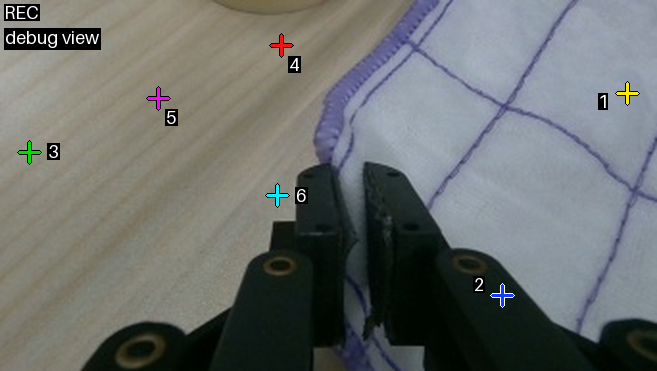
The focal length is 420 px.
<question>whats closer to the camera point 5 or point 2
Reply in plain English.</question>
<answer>Point 2, it seems.</answer>
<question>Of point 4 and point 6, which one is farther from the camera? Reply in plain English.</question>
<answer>I'd go with point 4.</answer>
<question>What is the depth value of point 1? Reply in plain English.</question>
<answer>Somewhere near 11.7cm.</answer>
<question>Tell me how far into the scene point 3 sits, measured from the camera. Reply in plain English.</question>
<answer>Close to 11.6cm.</answer>
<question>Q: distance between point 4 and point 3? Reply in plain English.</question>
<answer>Somewhere around 8.3cm.</answer>
